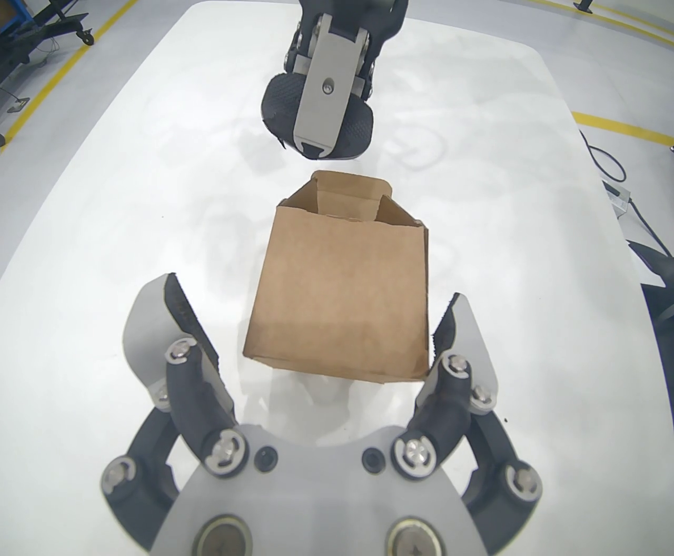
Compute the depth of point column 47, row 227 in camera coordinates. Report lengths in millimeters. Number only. 218
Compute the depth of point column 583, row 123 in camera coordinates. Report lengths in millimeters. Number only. 1213
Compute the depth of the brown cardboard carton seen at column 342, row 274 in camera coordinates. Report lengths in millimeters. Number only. 119
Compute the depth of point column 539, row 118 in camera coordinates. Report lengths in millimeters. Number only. 308
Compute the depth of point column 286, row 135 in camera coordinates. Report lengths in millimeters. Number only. 127
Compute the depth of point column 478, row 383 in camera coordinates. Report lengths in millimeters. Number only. 83
